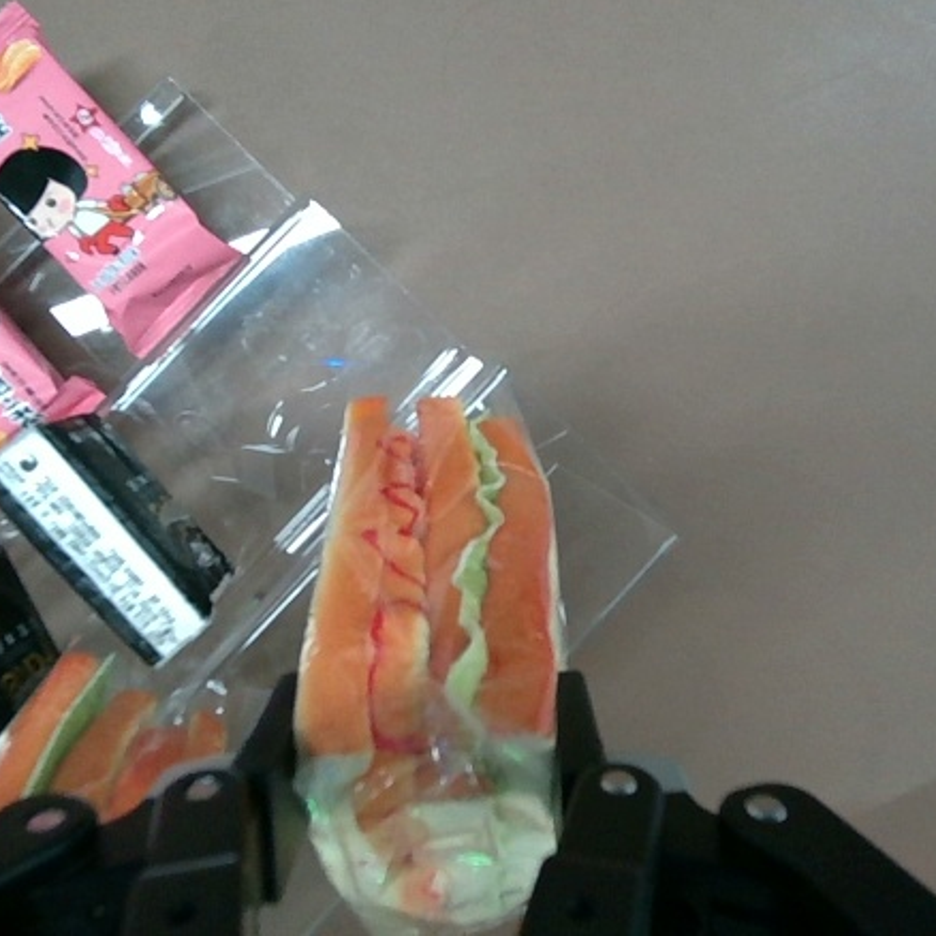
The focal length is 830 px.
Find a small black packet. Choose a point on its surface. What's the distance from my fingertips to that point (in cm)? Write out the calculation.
Where the fingertips would meet: at (438, 707), depth ≈ 15.5 cm
Small black packet: at (69, 486), depth ≈ 22.5 cm
Ahead = object depth - fingertip depth = 22.5 - 15.5 = 7.0 cm
Right of the fingertips ≈ -10.6 cm
Down from the fingertips ≈ -3.6 cm
Straight-line distance = sqrt(ahead^2 + right^2 + down^2) = sqrt(7.0^2 + (-10.6)^2 + (-3.6)^2) = 13.2 cm
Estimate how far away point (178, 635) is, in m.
0.232
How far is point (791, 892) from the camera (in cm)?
9.0
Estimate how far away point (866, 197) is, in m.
0.404
